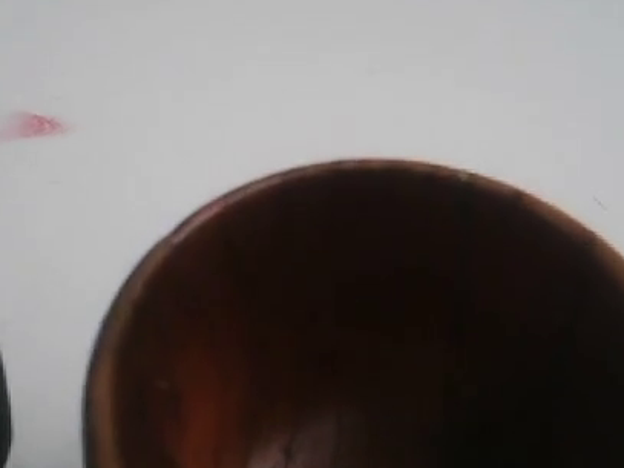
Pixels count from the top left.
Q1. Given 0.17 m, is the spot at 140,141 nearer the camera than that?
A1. no

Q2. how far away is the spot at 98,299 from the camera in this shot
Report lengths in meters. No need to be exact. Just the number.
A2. 0.19

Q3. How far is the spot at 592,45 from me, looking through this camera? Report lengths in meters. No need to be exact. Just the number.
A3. 0.27

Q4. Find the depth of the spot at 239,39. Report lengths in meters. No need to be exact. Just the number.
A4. 0.27

